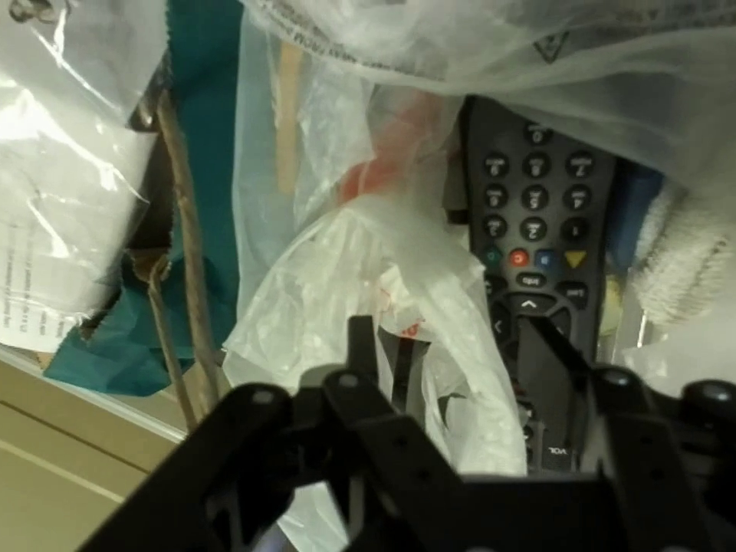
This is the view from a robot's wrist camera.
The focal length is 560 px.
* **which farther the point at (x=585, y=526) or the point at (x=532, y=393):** The point at (x=532, y=393).
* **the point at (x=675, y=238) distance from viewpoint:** 0.181 m.
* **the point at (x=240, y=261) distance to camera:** 0.198 m.
